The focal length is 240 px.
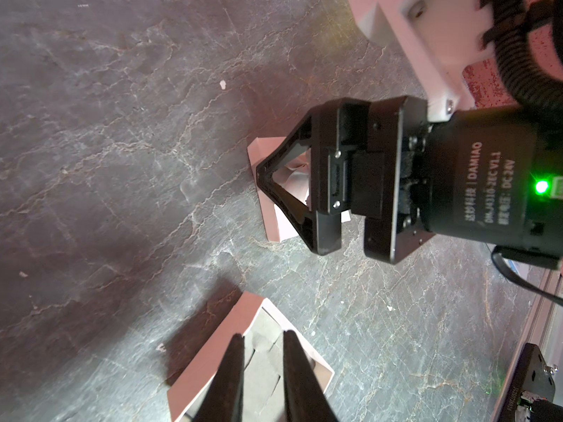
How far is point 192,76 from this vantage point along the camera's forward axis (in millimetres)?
177

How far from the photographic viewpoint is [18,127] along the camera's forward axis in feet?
0.39

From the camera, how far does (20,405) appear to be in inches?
4.09

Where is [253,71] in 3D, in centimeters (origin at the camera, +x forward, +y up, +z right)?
(20.8, 11.5, -2.5)

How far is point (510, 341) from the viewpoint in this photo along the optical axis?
0.35 meters

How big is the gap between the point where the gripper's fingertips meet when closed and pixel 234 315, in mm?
62

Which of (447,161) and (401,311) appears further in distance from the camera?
(401,311)

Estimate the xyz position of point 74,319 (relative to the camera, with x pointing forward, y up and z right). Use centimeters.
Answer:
(11.9, -5.4, -11.1)

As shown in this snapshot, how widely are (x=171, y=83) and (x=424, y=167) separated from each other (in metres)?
0.17

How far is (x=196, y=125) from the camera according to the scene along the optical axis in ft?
0.57

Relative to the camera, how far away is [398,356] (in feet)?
0.78

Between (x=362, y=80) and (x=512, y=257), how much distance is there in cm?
24.7

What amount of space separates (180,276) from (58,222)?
7.2cm

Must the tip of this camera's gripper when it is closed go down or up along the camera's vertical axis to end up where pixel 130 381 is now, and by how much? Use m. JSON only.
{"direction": "down", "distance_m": 0.040}

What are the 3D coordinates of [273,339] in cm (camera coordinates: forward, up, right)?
(16.0, -8.1, -0.6)

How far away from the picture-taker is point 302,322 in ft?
0.63

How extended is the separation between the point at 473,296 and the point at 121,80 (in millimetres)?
433

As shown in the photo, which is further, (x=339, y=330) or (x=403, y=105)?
(x=339, y=330)

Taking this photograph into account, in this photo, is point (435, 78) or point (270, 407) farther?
point (270, 407)

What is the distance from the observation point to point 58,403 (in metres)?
0.11

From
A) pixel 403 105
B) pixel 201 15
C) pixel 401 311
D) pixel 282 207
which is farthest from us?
pixel 401 311

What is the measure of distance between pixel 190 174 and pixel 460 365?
1.138ft

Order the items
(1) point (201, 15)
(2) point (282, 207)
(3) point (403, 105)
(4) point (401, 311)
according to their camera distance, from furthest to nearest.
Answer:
(4) point (401, 311), (1) point (201, 15), (2) point (282, 207), (3) point (403, 105)

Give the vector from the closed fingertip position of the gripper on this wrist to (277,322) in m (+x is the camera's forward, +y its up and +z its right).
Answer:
(0.068, -0.021, 0.004)

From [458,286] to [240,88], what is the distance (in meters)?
0.33

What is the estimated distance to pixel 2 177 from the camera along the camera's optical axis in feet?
0.37

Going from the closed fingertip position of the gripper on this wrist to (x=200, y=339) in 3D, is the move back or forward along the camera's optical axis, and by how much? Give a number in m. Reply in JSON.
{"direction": "forward", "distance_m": 0.055}
